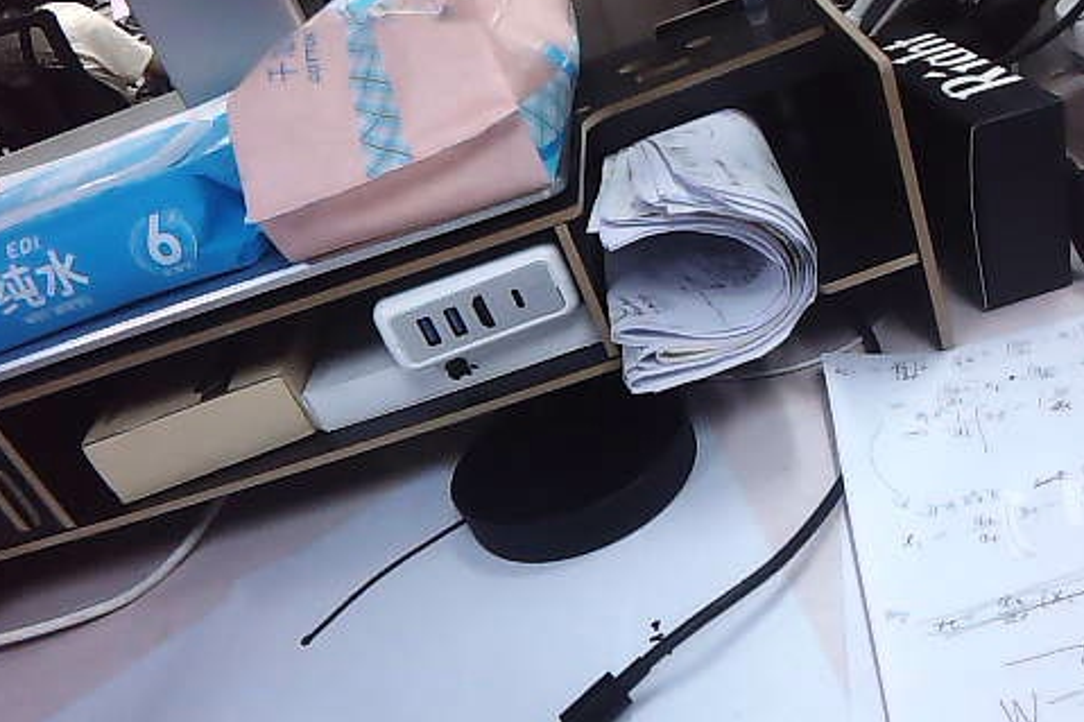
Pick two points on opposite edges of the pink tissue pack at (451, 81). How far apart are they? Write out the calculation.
Physical span: about 13.7 cm
Endpoints: (234, 132), (576, 53)
Span in pixels = sqrt((576 - 234)^2 + (132 - 53)^2) = 351 px
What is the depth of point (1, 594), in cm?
49.9
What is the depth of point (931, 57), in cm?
47.1
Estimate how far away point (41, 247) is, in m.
0.389
